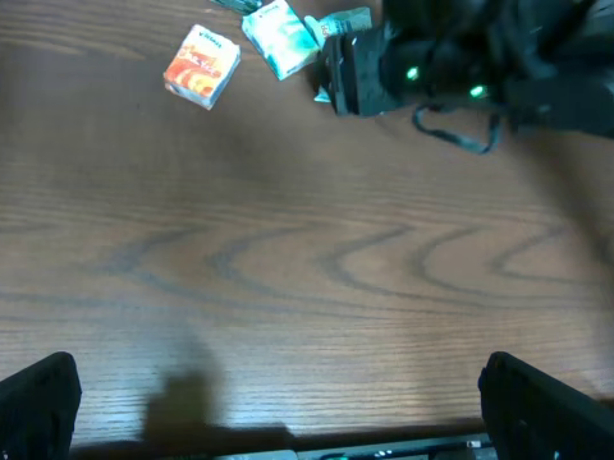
Edge to edge, the orange box spans 0.056 m.
